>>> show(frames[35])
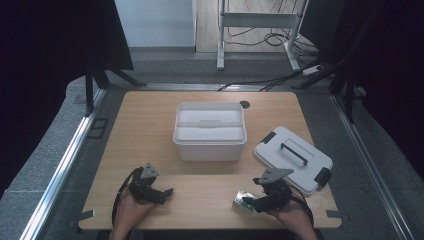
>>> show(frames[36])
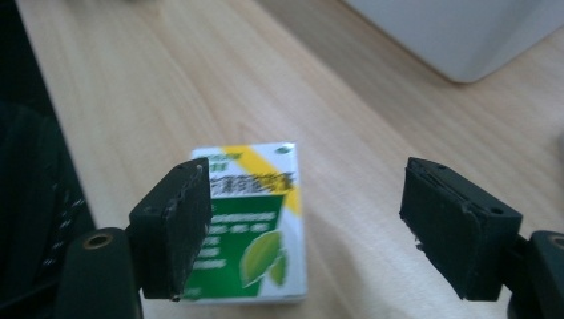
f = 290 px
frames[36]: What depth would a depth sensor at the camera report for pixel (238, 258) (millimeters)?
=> Maybe 106 mm.
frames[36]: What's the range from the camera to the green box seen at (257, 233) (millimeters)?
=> Somewhere near 110 mm.
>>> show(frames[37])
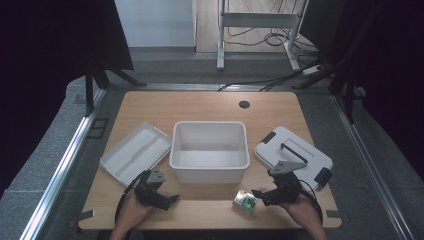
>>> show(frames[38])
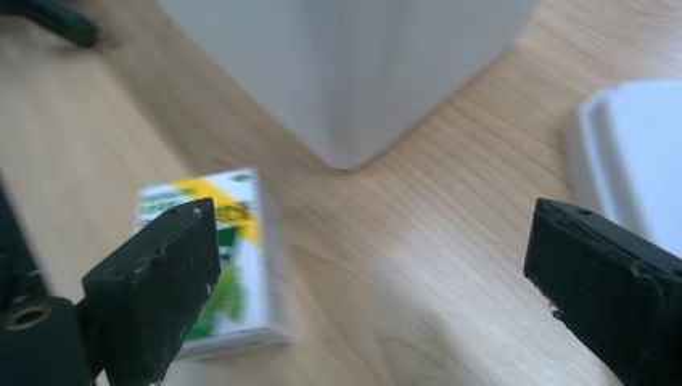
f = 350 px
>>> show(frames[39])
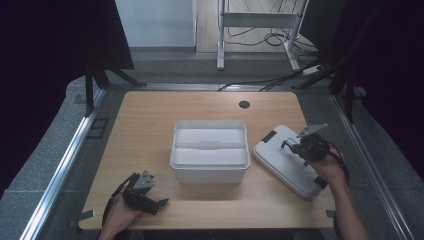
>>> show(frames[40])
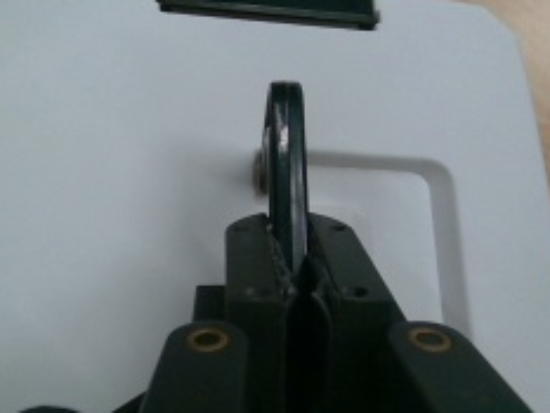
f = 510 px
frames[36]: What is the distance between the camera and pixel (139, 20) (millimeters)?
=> Estimated at 245 mm.
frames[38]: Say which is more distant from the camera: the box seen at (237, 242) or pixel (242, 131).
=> Pixel (242, 131) is deeper.
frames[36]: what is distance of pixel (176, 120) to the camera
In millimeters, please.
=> I'd estimate 193 mm.
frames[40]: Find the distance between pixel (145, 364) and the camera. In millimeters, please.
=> Approximately 138 mm.
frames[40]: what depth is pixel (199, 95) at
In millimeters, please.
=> The depth is 178 mm.
